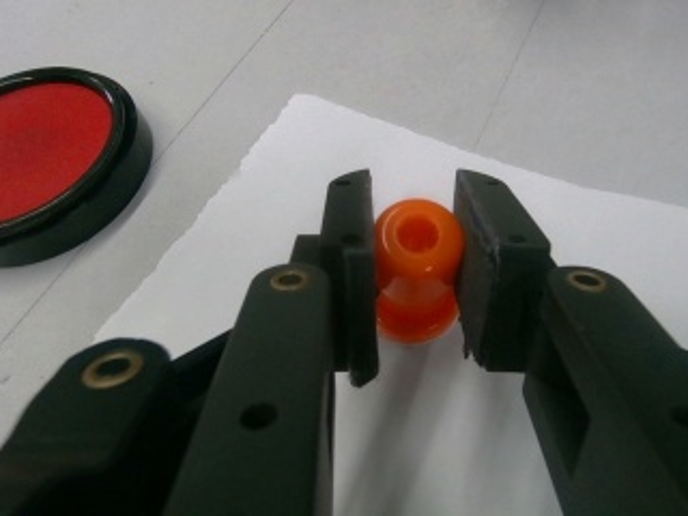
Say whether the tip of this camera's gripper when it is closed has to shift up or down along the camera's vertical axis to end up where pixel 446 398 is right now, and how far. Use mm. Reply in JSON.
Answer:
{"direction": "down", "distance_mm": 36}

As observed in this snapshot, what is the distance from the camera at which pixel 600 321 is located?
0.06 metres

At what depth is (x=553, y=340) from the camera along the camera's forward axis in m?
0.07

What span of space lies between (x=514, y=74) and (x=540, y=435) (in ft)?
0.39

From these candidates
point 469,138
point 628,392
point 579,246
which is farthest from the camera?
point 469,138

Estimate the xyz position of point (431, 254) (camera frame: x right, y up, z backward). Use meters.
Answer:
(0.018, 0.001, -0.093)

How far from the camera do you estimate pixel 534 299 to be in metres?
0.08

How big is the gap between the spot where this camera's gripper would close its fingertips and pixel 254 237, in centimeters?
4.6

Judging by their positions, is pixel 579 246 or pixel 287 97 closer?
pixel 579 246

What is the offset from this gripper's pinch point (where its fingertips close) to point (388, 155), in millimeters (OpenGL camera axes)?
(0, 26, -34)

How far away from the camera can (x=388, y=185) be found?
0.443ft

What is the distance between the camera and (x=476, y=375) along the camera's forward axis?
0.10m

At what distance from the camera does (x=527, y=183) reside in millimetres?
129

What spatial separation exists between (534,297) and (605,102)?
0.10 m

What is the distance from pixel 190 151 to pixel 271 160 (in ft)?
0.09

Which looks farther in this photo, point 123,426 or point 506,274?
point 506,274

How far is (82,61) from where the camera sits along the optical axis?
7.23 inches

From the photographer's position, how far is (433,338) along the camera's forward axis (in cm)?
10.5

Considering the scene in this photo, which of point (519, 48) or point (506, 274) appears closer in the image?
point (506, 274)

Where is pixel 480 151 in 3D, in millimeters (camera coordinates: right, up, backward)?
(41, 32, -137)

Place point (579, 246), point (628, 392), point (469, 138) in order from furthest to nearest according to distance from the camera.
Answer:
point (469, 138), point (579, 246), point (628, 392)

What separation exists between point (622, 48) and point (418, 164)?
8.5cm

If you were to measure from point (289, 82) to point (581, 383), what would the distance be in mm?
139

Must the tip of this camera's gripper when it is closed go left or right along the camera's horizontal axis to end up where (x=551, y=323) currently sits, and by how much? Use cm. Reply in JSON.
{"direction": "right", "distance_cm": 1.8}

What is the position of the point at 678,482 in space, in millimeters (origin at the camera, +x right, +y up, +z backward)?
(30, -20, -40)

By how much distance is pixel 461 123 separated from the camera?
143 millimetres

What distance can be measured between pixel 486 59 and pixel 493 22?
0.02 m
